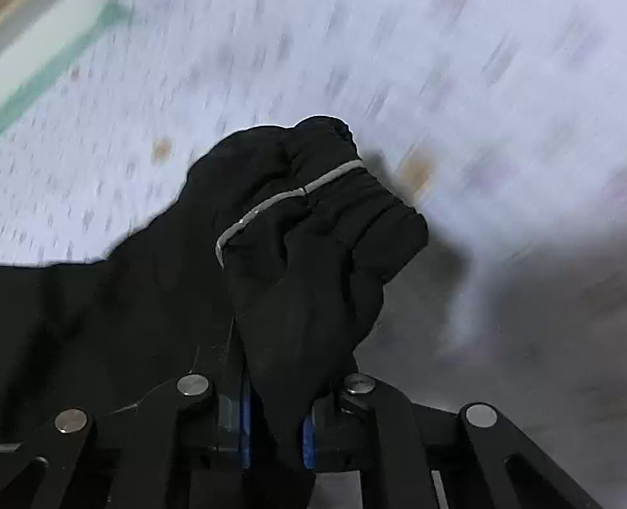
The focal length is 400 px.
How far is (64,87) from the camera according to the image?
1.978ft

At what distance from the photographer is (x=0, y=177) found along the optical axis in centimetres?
57.7

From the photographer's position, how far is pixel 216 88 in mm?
328

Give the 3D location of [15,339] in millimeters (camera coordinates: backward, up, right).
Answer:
(-134, -41, -126)

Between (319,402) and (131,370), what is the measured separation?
9.9 cm

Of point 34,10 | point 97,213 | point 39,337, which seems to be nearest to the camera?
point 39,337

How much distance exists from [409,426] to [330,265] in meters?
0.046

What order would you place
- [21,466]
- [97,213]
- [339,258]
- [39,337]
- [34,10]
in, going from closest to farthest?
[21,466]
[339,258]
[39,337]
[97,213]
[34,10]

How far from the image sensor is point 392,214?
0.112 metres

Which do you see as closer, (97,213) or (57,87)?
(97,213)

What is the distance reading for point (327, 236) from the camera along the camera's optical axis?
0.107 metres

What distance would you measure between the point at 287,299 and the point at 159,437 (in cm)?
4.4

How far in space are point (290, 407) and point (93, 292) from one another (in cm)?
12.1

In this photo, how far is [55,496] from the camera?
0.151 ft

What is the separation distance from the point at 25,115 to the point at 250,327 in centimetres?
84.3

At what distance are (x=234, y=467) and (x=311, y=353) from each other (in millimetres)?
31

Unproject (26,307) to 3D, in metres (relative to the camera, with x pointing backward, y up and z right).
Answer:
(-0.143, -0.028, -0.126)

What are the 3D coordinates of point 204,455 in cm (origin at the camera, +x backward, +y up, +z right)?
(-7.1, -4.1, -2.1)

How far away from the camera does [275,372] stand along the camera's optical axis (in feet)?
0.282

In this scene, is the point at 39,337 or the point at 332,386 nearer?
the point at 332,386

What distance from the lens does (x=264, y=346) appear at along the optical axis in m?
0.089

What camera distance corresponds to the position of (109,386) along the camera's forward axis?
14.1 cm

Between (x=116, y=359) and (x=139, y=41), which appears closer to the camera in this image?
(x=116, y=359)
